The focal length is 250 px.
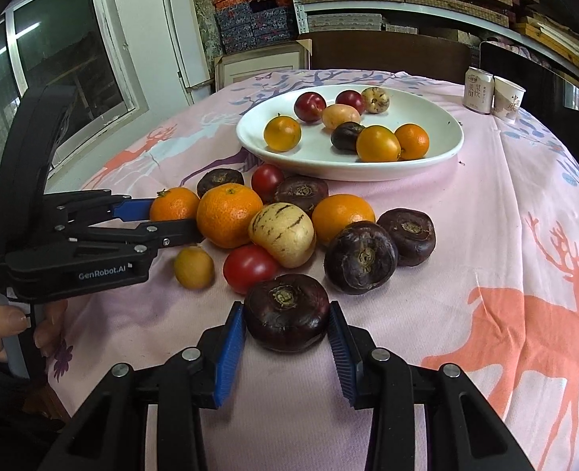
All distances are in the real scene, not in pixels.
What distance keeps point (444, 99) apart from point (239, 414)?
0.577m

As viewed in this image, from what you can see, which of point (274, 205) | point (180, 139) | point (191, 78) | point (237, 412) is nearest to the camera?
point (237, 412)

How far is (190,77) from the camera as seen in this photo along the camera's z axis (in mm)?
1233

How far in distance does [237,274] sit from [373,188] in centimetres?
13.5

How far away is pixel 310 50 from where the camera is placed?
3.362ft

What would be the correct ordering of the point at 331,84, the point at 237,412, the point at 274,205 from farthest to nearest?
the point at 331,84, the point at 274,205, the point at 237,412

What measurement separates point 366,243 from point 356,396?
7.5cm

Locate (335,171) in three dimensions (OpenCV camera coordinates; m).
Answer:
(0.034, -0.047, 0.175)

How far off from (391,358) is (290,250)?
0.077 m

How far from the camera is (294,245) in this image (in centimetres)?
13.0

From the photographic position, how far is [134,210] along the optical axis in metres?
0.176

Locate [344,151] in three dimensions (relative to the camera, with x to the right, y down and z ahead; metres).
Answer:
(0.055, -0.085, 0.233)

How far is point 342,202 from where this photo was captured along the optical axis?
0.481 ft

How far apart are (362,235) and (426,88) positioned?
53.7 cm

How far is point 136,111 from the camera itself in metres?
1.080

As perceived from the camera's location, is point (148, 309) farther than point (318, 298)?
Yes

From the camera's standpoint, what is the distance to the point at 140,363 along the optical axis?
10.5 centimetres

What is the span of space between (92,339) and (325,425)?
153mm

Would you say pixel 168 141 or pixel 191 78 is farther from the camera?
pixel 191 78

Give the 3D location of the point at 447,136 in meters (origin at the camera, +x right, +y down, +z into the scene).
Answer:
(0.171, -0.110, 0.211)

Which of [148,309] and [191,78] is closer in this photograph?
[148,309]

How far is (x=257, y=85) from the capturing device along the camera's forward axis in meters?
0.563

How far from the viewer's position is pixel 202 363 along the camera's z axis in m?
0.071
